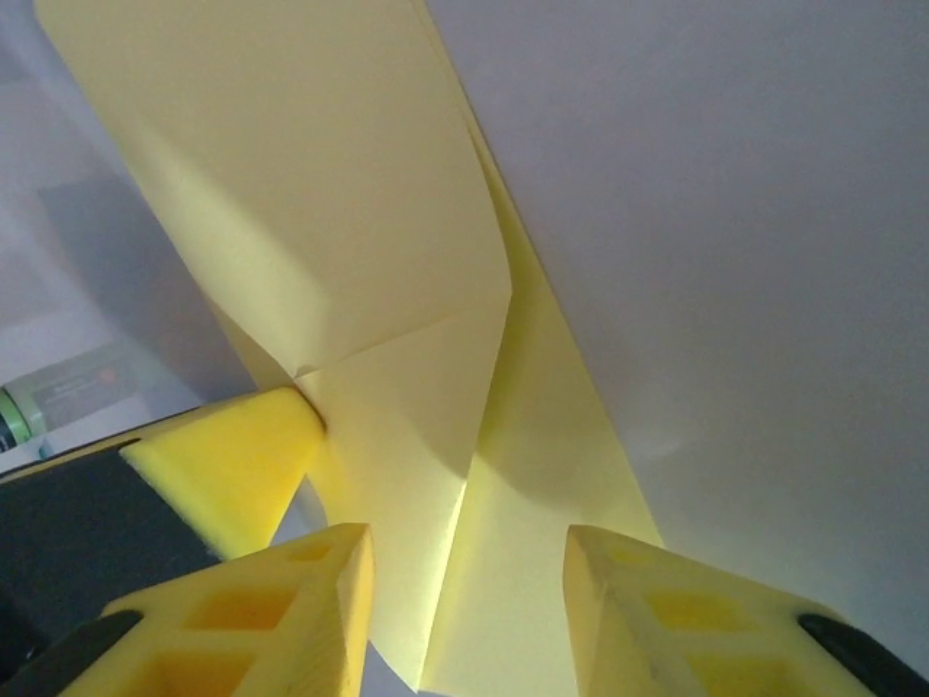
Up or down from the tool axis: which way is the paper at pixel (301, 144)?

up

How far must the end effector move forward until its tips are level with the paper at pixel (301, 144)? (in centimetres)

3.8

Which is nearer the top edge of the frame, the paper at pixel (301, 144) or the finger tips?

the paper at pixel (301, 144)

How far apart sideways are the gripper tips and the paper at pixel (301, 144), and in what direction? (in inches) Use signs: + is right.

-1.2

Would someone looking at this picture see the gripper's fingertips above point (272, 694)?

yes

